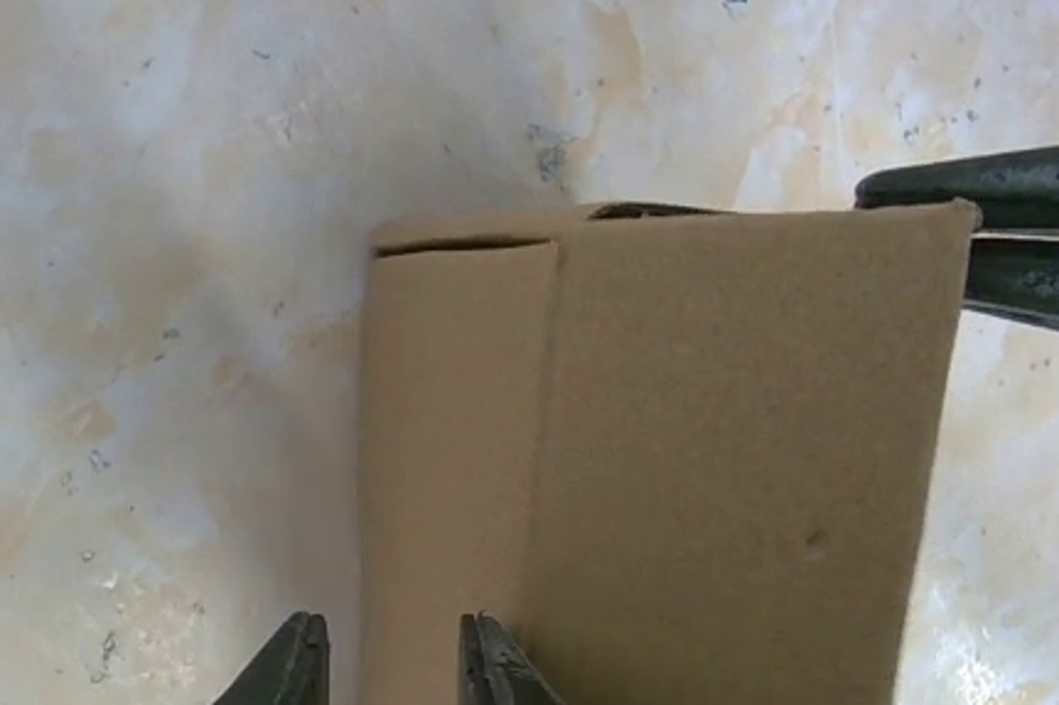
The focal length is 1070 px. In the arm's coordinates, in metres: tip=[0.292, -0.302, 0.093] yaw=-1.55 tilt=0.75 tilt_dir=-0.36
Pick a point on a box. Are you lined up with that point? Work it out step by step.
Box: pixel (652, 372)
Where the gripper would land if it went straight down: (264, 533)
Offset right in the picture ≈ 0.024 m
Offset up in the picture ≈ 0.040 m
Picture right, in the arm's axes = (cos(yaw), sin(yaw)) = (cos(-1.55), sin(-1.55)) = (0.021, -1.000)
Picture up, in the arm's axes = (-sin(yaw), cos(yaw)) = (1.000, 0.021)
Move = offset right × picture right + offset up × picture up = 0.024 × (0.021, -1.000) + 0.040 × (1.000, 0.021) = (0.041, -0.023) m
New position = tip + move = (0.292, -0.302) + (0.041, -0.023) = (0.333, -0.325) m
Length of the move = √(0.041² + (-0.023)²) = 0.047 m
Lined up (within 0.02 m)? 0.047 ≥ 0.02, so no
